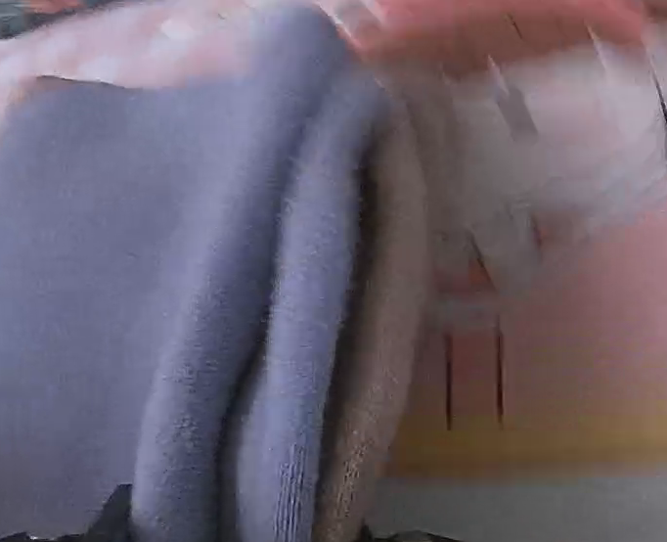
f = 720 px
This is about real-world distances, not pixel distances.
Straight-line distance, the point at (172,506) to the point at (29,409): 7.0 centimetres.
Comparing the point at (29,409) with the point at (436,258), the nearer to the camera is the point at (29,409).
The point at (634,359) lies at roughly 16.9 centimetres from the camera.
Compared with the point at (344,429), the point at (555,84) is farther from the lens by 11.1 centimetres.
The range from the camera to the point at (172,506) is 10.9 centimetres.
In the real scene, the point at (555,84) and the point at (530,183) are separated by 4.2 centimetres, point to point.
